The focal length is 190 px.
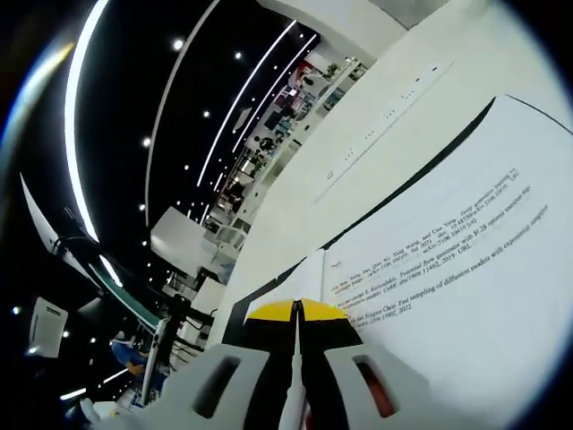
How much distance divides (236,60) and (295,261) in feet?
14.79

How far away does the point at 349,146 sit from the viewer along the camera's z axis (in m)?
0.27

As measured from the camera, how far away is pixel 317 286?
136 millimetres

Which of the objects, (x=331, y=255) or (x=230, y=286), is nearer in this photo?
(x=331, y=255)

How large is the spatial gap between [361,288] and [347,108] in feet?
1.58

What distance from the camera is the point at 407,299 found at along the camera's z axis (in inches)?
2.68

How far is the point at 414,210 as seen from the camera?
0.09m

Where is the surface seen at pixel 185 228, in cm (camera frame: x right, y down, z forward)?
(-266.5, 24.0, 414.7)

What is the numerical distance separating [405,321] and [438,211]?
0.183 ft

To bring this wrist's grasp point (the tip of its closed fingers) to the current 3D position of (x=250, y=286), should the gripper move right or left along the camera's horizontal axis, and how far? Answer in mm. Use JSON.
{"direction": "left", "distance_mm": 84}

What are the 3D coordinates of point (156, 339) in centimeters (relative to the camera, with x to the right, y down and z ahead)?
(-30.0, 26.2, 26.8)

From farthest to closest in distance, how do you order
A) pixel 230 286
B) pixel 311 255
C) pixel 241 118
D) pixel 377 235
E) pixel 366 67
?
pixel 241 118
pixel 366 67
pixel 230 286
pixel 311 255
pixel 377 235

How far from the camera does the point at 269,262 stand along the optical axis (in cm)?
31.0

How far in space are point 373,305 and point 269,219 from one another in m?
0.44

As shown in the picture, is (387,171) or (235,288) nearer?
(387,171)

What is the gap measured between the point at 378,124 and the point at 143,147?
3.41 m

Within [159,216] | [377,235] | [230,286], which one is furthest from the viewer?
[159,216]

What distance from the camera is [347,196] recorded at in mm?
194

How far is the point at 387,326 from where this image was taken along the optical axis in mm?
69

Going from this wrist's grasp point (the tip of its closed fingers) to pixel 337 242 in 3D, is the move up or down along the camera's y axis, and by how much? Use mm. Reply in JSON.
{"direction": "up", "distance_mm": 44}

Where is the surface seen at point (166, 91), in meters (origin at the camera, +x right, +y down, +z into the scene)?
(-1.773, -1.771, 1.729)

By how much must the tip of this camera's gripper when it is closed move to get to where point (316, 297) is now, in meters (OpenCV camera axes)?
(0.013, -0.004, 0.004)

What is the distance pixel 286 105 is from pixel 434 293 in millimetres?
5194

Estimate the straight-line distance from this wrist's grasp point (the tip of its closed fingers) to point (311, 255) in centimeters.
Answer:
5.9

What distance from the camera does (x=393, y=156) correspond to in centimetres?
15.3

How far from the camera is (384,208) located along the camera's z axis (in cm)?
11.7

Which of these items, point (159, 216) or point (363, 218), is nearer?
point (363, 218)
